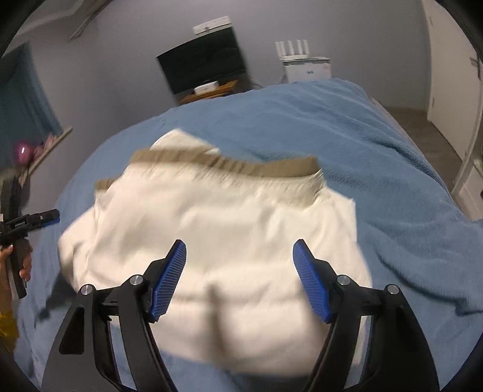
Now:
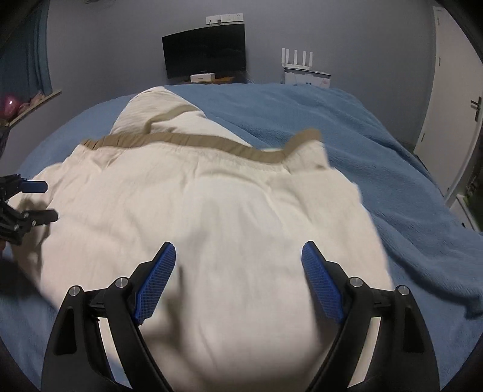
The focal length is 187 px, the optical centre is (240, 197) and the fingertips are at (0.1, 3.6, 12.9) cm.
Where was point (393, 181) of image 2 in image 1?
[390, 186]
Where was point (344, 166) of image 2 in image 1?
[342, 180]
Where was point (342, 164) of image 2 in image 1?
[340, 178]
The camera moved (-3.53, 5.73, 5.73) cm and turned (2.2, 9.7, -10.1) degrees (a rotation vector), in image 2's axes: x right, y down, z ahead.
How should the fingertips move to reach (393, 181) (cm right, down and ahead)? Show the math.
Match in image 1: (390, 186)
Lens distortion: too large to triangulate
Estimated depth ≈ 21.6 cm
Right of the camera ≈ 23.5 cm
Down from the camera ≈ -2.6 cm
From the fingertips = (right, down, depth) − fingertips = (23.5, -2.6, 21.6) − (0.1, 3.6, 12.9) = (23.4, -6.2, 8.7) cm
Between the fingers? no
